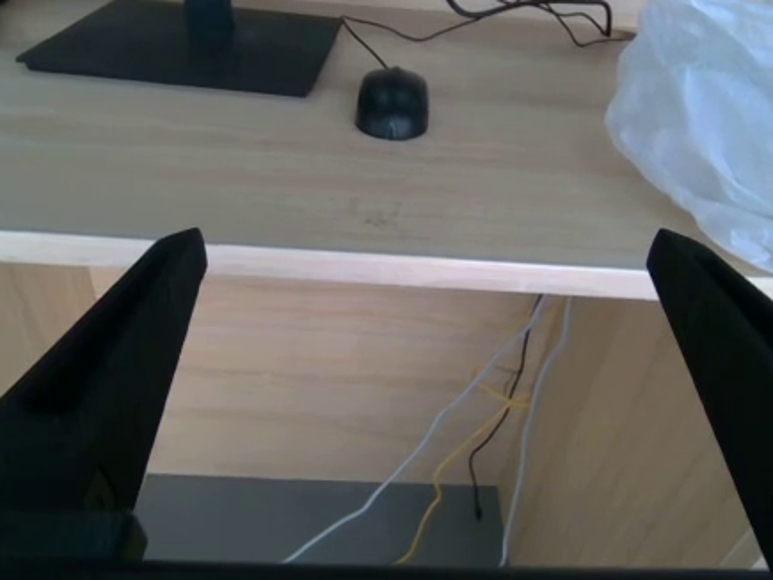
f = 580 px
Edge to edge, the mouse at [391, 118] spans 0.047m.
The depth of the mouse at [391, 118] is 0.384m.
